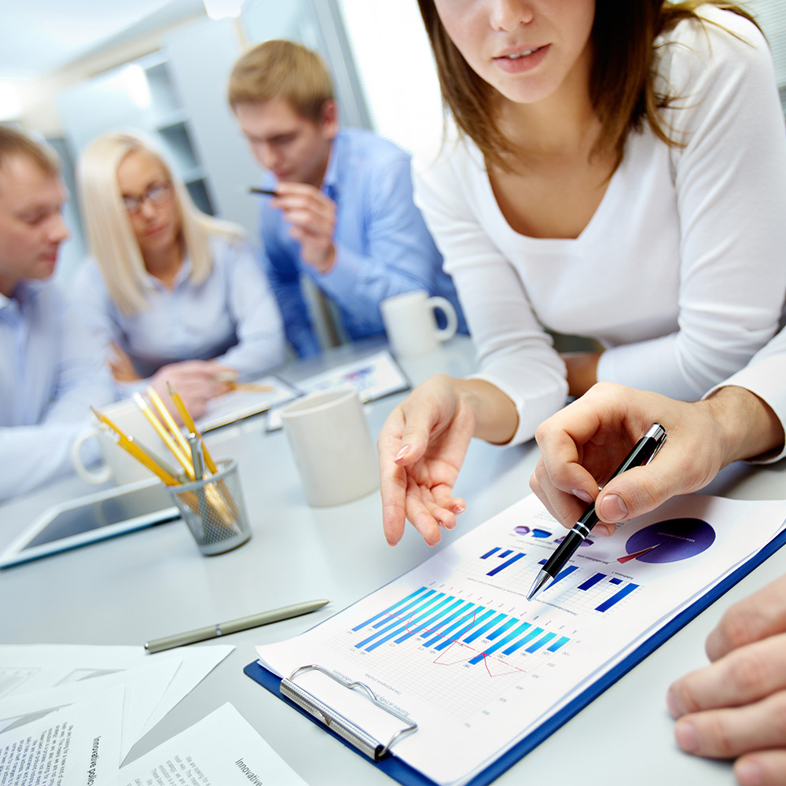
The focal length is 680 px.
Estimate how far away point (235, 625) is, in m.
0.543
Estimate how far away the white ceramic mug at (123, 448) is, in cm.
106.4
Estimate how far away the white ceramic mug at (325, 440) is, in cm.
75.1
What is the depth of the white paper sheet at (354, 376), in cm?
130.2
